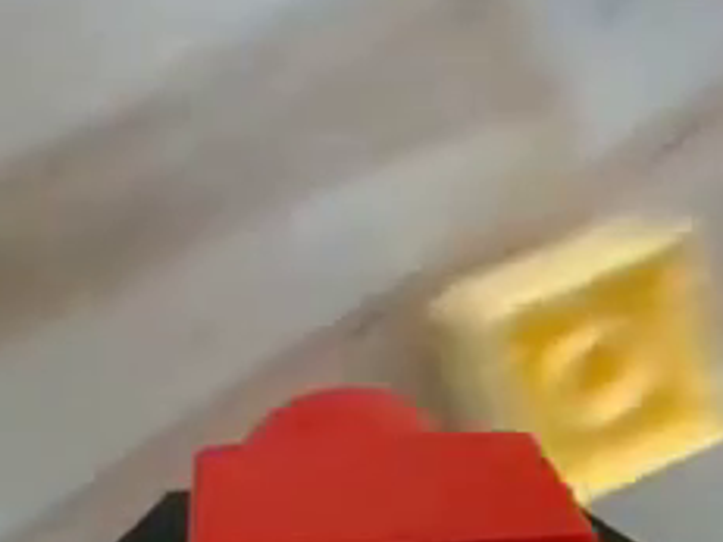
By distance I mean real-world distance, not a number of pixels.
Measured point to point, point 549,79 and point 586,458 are 57 millimetres apart.
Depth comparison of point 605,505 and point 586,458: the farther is point 605,505.
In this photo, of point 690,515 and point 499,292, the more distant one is point 690,515.
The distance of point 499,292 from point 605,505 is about 53 millimetres.
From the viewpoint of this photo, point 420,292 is 157 millimetres away.
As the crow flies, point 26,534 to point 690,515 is 110 millimetres.
